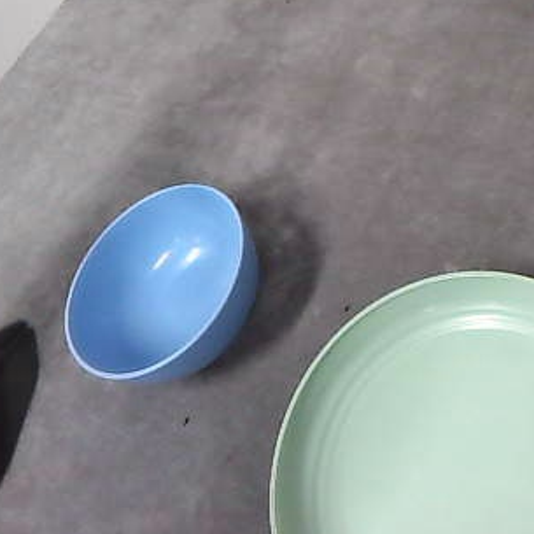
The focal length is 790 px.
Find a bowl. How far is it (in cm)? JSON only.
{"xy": [163, 282], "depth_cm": 55.8}
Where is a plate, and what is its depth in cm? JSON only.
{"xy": [470, 429], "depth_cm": 40.3}
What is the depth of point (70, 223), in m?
0.664
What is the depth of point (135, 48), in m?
0.782
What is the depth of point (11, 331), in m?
0.118
